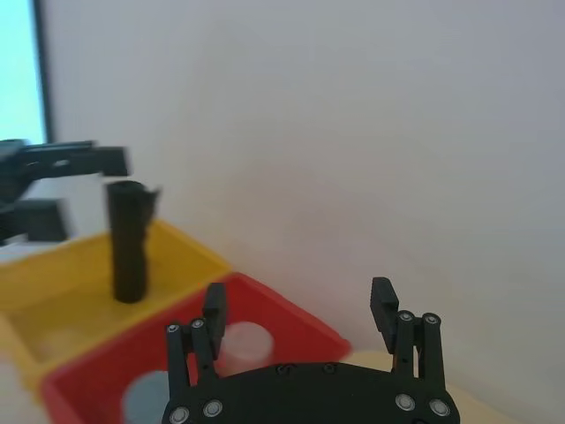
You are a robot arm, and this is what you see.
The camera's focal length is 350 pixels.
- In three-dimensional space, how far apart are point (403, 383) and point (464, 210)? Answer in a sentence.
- Measured in 3D, the distance from point (403, 383) to point (464, 210) is 25.5 centimeters.
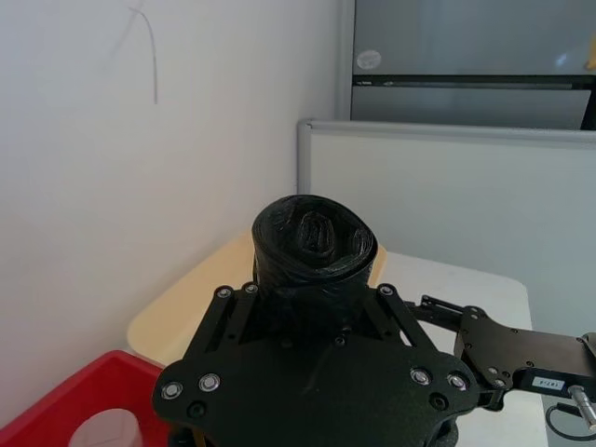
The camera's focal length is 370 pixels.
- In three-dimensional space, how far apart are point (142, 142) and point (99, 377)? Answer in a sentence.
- Measured in 3D, the distance from point (142, 142) to point (99, 377) is 27.9 centimeters.
